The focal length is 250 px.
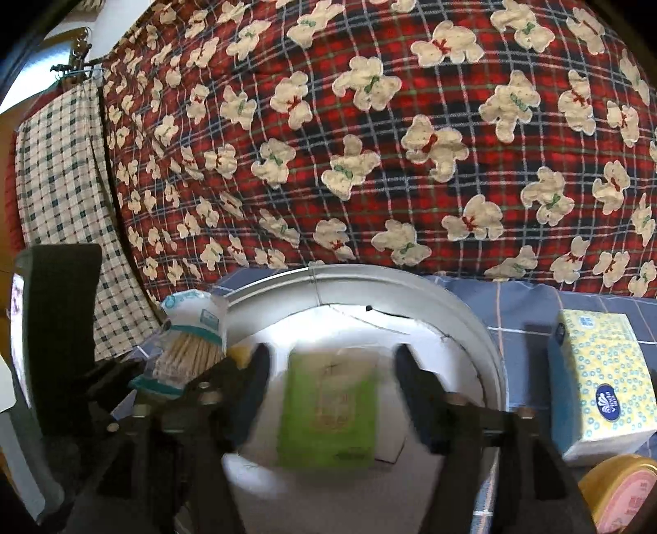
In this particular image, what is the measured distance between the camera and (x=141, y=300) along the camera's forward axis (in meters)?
0.662

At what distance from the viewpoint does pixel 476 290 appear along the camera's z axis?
11.02 inches

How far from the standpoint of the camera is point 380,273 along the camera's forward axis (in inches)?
9.75

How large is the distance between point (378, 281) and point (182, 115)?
1.452 feet

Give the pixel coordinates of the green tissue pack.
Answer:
[328,415]

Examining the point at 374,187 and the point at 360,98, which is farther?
the point at 374,187

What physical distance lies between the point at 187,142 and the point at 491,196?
1.544 feet

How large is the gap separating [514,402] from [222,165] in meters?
0.469

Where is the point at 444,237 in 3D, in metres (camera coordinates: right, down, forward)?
(0.137, -0.055, 0.282)

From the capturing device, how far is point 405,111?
211 mm

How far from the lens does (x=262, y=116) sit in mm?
274

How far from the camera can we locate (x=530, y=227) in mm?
224

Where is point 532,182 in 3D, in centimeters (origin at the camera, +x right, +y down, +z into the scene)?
(21.9, -11.0, 19.4)

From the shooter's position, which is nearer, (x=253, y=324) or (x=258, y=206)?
(x=253, y=324)

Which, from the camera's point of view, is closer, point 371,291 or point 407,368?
point 407,368

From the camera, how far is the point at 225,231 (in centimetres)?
47.8

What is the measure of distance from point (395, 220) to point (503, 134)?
0.170 m

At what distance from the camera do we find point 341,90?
0.723ft
